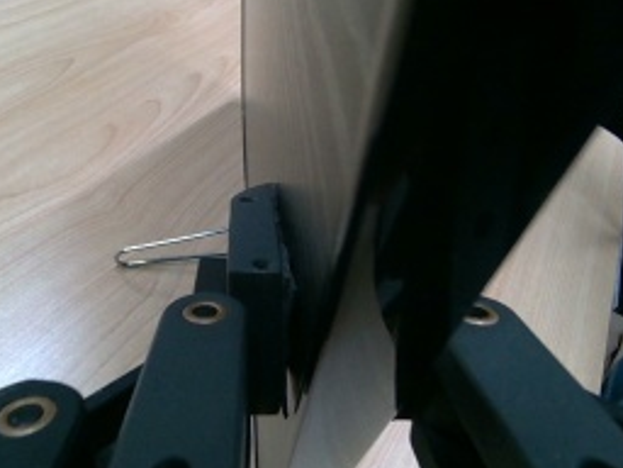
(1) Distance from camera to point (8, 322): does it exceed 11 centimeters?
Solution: yes
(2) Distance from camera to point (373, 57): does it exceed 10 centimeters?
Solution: no
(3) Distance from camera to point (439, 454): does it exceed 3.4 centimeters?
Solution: yes
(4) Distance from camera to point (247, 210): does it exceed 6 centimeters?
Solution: yes
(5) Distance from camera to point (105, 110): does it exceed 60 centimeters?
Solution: no
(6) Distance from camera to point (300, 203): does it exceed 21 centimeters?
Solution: no
